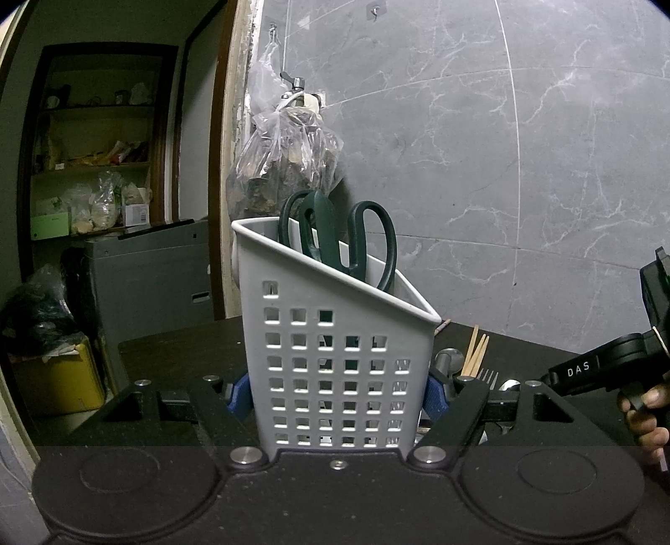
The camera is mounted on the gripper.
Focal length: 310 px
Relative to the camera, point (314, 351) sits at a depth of 11 centimetres.
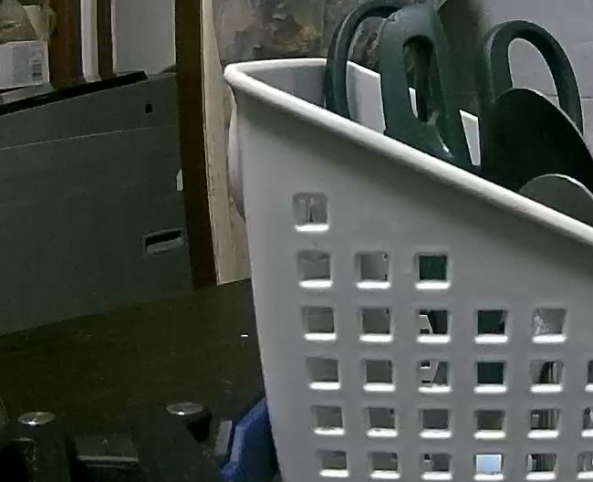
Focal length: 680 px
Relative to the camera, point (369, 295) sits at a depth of 11 centimetres.
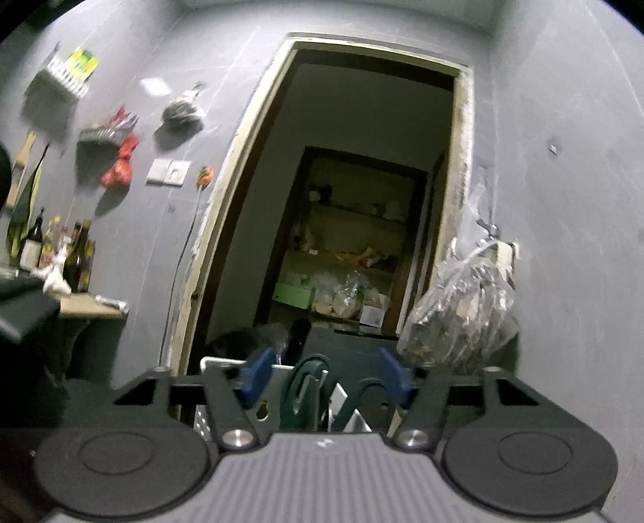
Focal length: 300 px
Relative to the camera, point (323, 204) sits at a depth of 215 centimetres.
